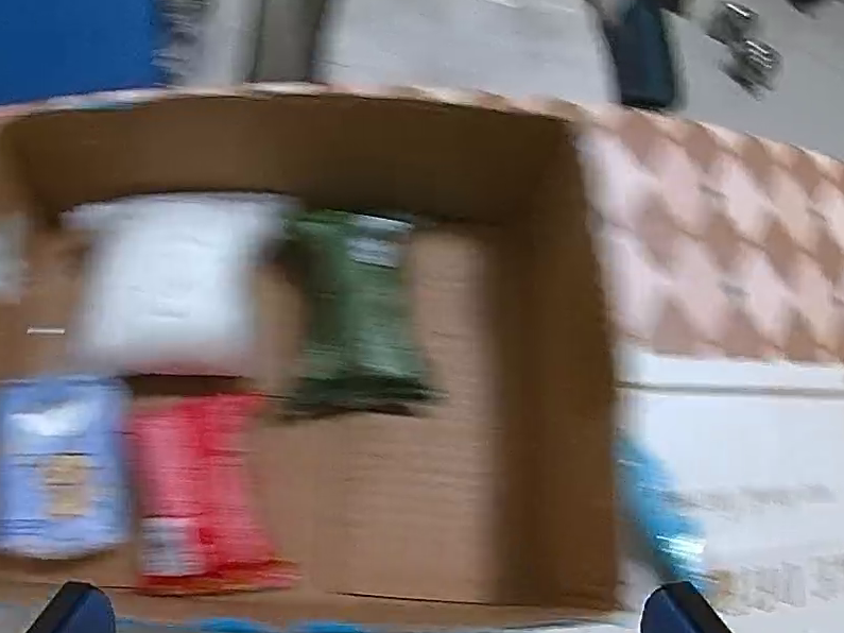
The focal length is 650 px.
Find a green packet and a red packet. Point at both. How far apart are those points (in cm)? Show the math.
Green packet: at (361, 325), depth ≈ 34.0 cm
Red packet: at (196, 490), depth ≈ 31.5 cm
Offset in the image plane ≈ 11.8 cm
Depth offset = 34.0 − 31.5 = 2.5 cm
Distance = √(offset in the image plane² + depth offset²) = √(11.8² + 2.5²) = 12.1 cm
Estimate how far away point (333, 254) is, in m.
0.349
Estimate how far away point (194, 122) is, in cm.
31.2
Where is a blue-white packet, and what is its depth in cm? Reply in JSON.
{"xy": [53, 468], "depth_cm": 31.0}
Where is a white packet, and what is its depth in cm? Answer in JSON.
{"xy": [170, 293], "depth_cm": 32.0}
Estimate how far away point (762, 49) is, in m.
1.286
